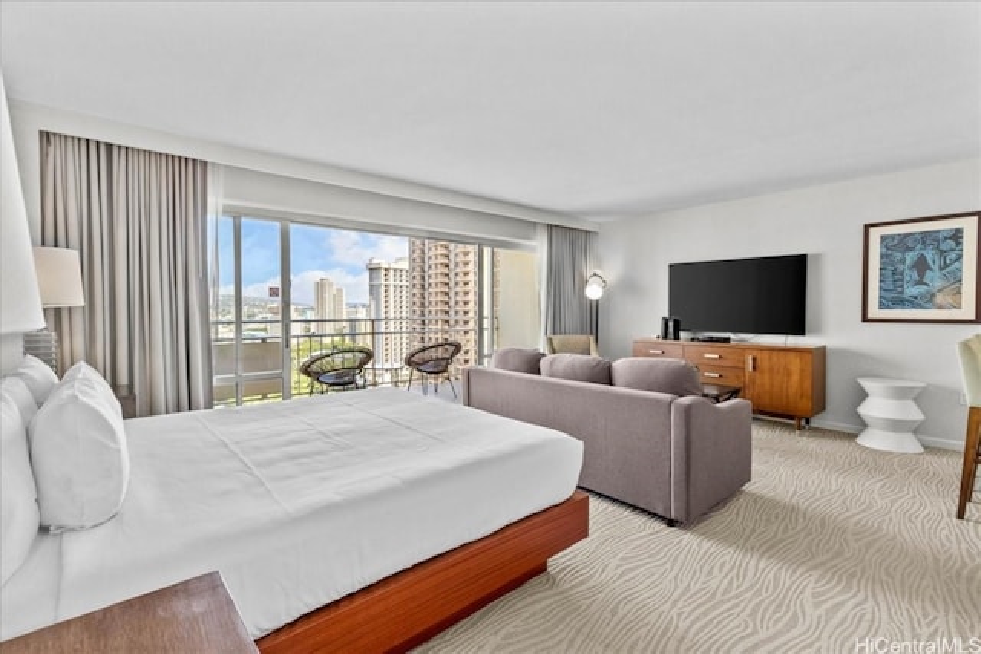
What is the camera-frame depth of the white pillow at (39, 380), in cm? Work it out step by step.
Edges: (23, 356), (55, 388)
True size parallel to the image plane ≈ 16.8 cm
Size in the image = √((55 − 23)² + (388 − 356)²) = 45 px
Focal length ≈ 460 px
Depth = focal length × true size ÷ size in the image = 460 × 16.8 ÷ 45 = 171.7 cm
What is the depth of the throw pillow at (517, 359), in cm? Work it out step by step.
Edges: (492, 356), (540, 362)
True size parallel to the image plane ≈ 35.6 cm
Size in the image = √((540 − 492)² + (362 − 356)²) = 48 px
Depth = focal length × true size ÷ size in the image = 460 × 35.6 ÷ 48 = 341.2 cm
